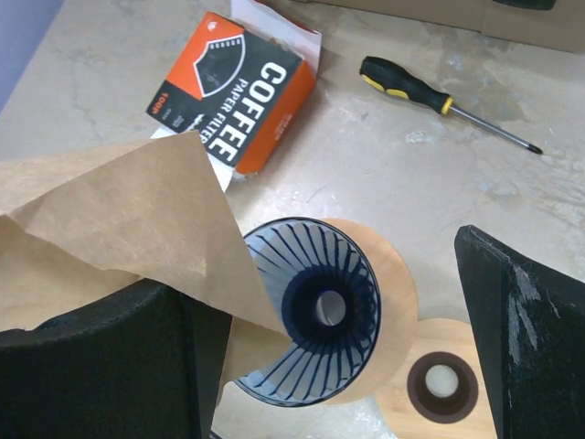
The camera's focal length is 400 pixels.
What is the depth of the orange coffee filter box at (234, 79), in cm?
43.4
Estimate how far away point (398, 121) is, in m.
0.419
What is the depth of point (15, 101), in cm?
53.5
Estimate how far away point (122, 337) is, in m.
0.076
